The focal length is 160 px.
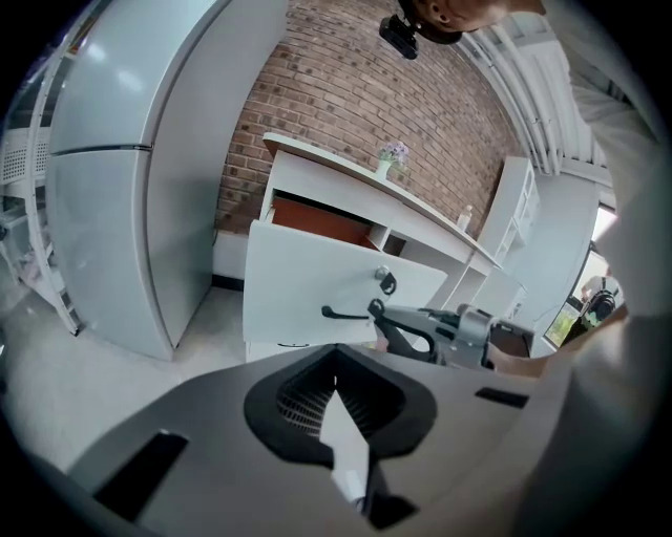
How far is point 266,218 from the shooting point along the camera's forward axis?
314 mm

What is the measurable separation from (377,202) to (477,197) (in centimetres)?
150.6

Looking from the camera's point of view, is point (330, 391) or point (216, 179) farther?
point (216, 179)

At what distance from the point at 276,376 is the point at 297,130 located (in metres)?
0.945

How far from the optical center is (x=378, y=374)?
0.214ft

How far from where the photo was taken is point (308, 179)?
0.994 feet

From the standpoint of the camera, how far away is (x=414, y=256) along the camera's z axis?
91.1cm

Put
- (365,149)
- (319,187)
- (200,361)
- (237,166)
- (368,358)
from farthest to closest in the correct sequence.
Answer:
(365,149) > (237,166) > (200,361) > (319,187) > (368,358)

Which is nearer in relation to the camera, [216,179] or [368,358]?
[368,358]

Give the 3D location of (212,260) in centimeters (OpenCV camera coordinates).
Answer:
(-69.5, -4.5, 76.2)

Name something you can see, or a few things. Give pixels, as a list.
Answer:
- tall grey cabinet [114, 188]
- handle [345, 316]

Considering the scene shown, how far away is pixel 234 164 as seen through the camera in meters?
0.622

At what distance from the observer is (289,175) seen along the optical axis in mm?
289

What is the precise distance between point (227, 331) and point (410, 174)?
1348 millimetres

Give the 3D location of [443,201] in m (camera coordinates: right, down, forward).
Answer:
(0.830, -0.520, 1.045)

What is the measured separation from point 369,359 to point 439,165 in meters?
1.340

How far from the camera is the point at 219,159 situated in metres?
0.510

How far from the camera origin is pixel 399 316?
0.571 ft
